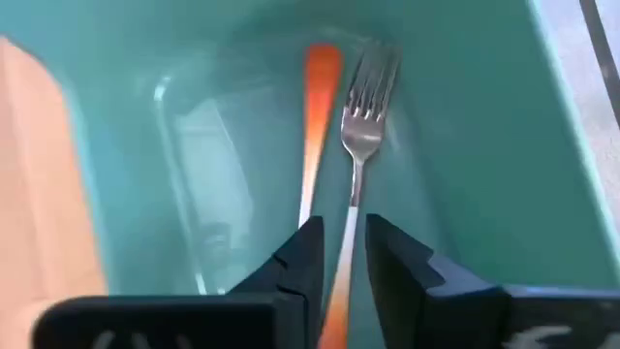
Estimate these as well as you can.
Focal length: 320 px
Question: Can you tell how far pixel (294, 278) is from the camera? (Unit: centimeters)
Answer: 6 cm

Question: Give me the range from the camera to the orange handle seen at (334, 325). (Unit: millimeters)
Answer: 142 mm

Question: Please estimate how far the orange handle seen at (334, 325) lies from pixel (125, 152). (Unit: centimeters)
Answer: 11 cm

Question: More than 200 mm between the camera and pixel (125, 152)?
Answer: No

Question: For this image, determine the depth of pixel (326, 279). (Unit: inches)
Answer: 6 in

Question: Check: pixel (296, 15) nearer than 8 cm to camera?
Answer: No

